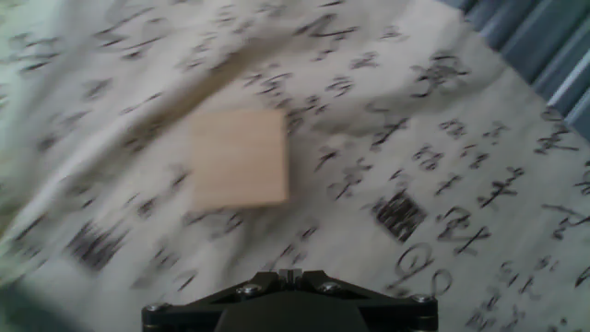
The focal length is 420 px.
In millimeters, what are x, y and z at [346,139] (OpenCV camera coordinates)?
(37, -17, 314)

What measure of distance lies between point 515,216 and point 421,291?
0.307 feet

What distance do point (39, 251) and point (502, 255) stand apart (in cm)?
33.9

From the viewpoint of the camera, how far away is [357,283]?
0.31m

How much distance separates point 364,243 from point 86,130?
0.22m

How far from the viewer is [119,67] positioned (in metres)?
0.31

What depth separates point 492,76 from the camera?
1.054 feet

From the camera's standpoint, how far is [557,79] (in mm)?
332

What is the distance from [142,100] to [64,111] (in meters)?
0.06

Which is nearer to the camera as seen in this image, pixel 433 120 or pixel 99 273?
pixel 99 273

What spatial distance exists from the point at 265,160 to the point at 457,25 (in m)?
0.18

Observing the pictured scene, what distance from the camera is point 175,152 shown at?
0.30 metres

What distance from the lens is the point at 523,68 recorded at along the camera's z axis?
0.33m

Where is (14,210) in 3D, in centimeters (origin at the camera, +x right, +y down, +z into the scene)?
(-20.0, 3.4, 29.5)

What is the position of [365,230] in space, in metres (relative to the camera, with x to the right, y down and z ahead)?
(0.051, 0.051, 0.313)

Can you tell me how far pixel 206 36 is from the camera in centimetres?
30.9

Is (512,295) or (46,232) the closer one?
(46,232)

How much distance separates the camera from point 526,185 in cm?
32.4

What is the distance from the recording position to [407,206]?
0.32 metres

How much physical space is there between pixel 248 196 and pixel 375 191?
10.7 centimetres
